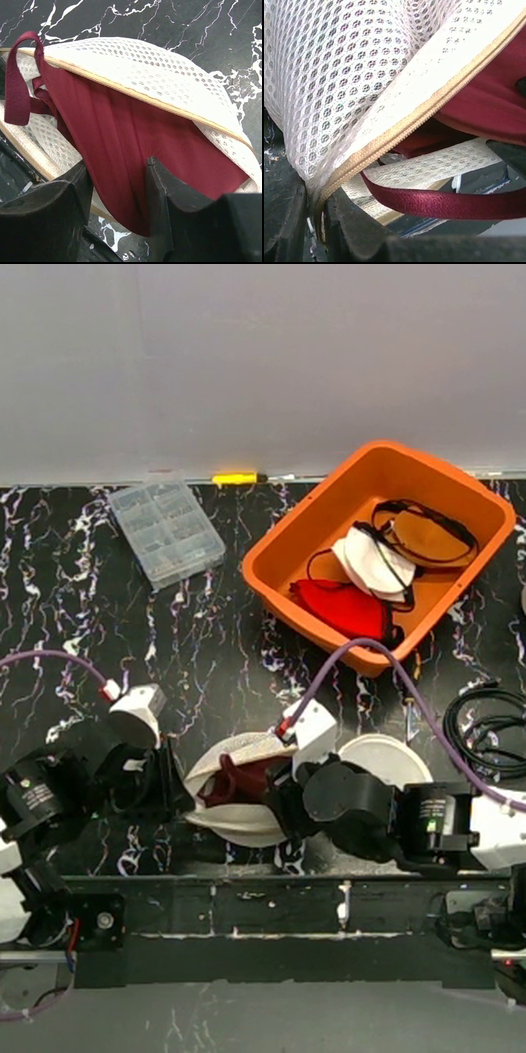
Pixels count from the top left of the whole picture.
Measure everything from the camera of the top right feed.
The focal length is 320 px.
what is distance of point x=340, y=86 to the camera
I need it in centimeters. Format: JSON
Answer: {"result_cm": 12.2}
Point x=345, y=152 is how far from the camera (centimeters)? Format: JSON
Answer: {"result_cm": 11.1}
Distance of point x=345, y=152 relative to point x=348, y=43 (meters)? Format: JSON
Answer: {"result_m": 0.044}
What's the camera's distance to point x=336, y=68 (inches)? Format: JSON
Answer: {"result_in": 4.9}
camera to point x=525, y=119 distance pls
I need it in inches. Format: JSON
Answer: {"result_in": 6.8}
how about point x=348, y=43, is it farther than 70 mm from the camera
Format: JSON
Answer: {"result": true}
